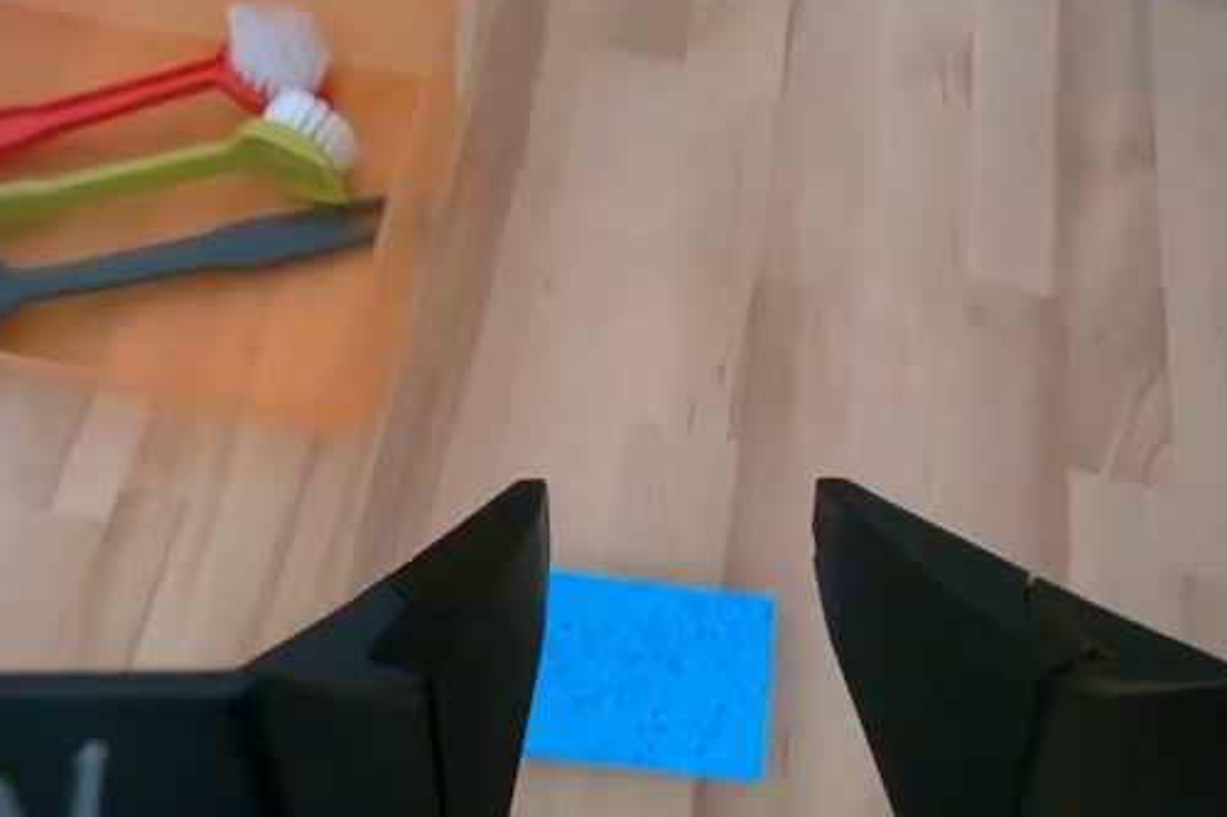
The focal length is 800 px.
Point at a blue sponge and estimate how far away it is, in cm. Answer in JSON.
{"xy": [653, 673], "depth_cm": 27.9}
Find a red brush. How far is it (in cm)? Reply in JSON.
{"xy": [273, 60], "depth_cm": 31.6}
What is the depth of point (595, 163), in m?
0.355
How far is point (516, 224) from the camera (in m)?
0.343
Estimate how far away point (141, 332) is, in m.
0.315
